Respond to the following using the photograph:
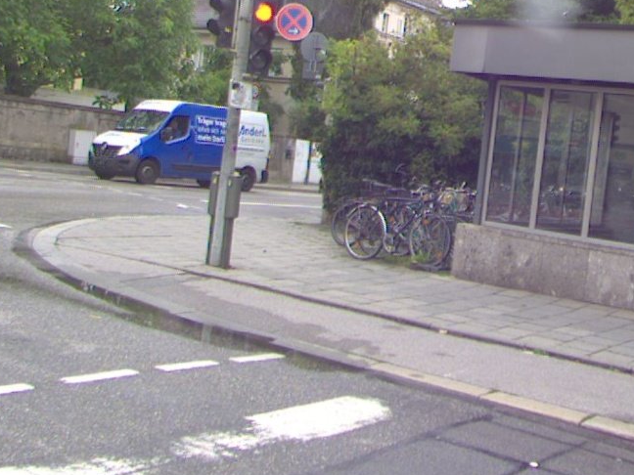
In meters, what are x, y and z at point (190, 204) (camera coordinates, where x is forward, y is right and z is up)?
(22.21, -2.71, 0.73)

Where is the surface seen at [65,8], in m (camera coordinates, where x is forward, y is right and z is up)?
(32.91, -8.04, 7.25)

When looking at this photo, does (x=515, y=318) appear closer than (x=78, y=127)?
Yes

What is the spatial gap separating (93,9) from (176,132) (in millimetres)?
6740

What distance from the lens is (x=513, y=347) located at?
8326mm

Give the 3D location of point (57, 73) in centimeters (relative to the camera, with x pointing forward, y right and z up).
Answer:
(3283, -823, 515)

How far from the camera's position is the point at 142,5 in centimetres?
3410

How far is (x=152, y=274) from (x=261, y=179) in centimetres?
2033

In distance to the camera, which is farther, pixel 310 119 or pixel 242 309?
pixel 310 119

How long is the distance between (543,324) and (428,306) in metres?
1.25

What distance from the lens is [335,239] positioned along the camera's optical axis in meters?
15.7

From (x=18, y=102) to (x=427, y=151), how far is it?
18321 mm

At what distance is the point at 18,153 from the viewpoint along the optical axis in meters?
31.9

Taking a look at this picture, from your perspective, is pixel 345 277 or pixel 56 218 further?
pixel 56 218

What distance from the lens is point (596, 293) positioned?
10703 millimetres

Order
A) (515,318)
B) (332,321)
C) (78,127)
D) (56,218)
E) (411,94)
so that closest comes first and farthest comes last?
(332,321), (515,318), (56,218), (411,94), (78,127)

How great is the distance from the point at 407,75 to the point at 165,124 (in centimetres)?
1325

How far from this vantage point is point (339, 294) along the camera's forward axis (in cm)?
1007

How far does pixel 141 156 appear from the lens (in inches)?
1083

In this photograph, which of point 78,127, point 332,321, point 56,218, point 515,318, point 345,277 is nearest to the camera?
point 332,321

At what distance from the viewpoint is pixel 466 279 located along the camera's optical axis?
11795 mm

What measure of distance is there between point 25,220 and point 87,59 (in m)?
19.9

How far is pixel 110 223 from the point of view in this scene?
1561 cm
